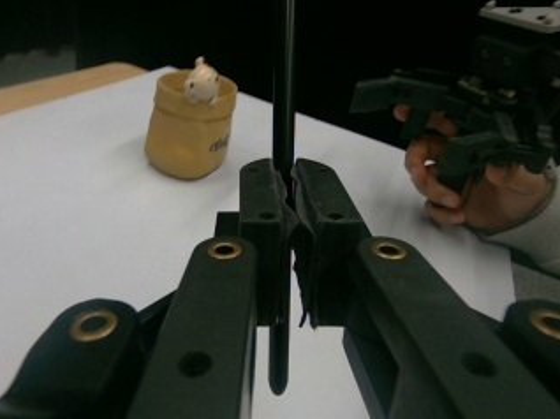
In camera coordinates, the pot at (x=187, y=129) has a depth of 0.329 m.
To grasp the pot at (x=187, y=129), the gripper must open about 0.069 m.
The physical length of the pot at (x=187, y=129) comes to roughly 0.105 m.
